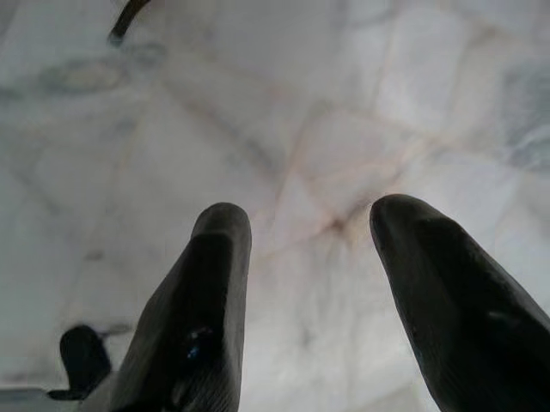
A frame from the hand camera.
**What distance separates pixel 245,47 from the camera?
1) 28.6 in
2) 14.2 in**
1

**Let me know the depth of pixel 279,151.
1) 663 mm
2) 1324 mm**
1

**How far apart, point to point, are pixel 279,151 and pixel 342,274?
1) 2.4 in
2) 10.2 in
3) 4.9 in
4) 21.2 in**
2

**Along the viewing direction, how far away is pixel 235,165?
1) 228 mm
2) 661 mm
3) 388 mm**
2

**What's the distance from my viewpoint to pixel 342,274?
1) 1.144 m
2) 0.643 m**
2

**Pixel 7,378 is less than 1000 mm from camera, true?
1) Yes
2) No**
1

